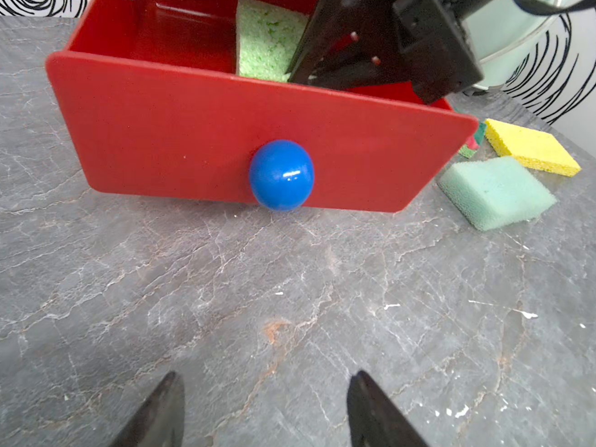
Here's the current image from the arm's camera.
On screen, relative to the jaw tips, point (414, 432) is lower.
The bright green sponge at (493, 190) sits 13.4 in from the gripper's fingertips.
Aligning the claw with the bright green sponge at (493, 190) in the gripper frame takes 9.6 in right and 1.6 in down.
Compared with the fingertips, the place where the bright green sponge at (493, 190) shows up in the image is higher.
